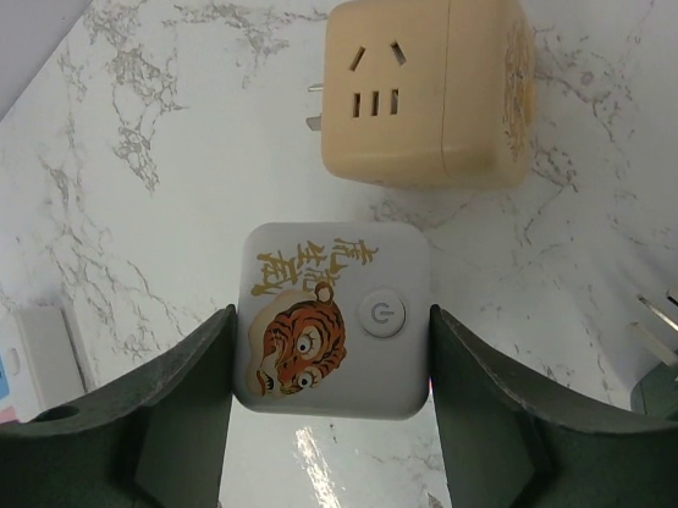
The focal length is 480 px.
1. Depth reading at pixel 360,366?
130 millimetres.
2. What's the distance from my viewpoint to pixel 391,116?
143 millimetres.
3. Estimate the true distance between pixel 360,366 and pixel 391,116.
74 millimetres.
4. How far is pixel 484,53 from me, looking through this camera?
129 millimetres.
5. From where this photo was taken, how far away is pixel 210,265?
260 millimetres.
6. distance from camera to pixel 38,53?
328 millimetres.
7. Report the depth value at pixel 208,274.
261 millimetres.
